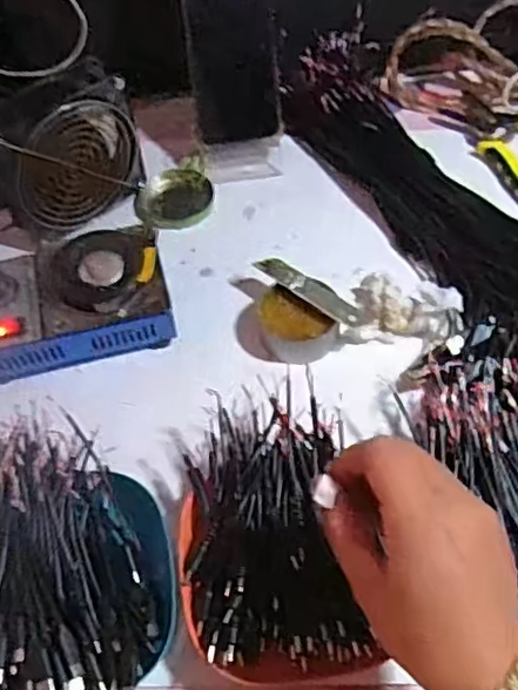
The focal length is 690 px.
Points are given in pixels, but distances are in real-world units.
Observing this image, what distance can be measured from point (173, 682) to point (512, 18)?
668 millimetres

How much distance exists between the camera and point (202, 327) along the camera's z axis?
549mm

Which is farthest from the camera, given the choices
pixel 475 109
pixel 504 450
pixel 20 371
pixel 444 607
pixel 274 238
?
pixel 475 109

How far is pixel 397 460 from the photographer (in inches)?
12.31

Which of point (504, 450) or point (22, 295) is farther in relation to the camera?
point (22, 295)

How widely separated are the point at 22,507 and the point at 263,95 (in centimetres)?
41.7

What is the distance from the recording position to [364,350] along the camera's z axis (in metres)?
0.526

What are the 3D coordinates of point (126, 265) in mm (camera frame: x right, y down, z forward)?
(-98, -58, 510)

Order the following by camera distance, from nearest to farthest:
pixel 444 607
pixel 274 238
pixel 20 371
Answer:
pixel 444 607
pixel 20 371
pixel 274 238

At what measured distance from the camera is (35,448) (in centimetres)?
43.9

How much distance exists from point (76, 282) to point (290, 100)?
287 mm

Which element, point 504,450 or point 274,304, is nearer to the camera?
point 504,450

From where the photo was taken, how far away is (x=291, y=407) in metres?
0.449

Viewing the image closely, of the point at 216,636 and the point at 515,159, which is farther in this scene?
the point at 515,159

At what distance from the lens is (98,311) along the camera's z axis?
50.3 centimetres

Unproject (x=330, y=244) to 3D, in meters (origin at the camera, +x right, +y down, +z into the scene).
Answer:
(0.061, -0.086, 0.597)

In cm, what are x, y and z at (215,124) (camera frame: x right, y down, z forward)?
(-4.0, -19.8, 63.3)

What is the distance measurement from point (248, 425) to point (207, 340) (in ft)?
0.390

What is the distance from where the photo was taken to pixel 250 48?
0.612 metres

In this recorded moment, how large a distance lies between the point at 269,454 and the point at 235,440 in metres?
0.024

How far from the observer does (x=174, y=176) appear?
632 millimetres

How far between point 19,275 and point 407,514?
0.363 metres

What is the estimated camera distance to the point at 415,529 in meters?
0.291
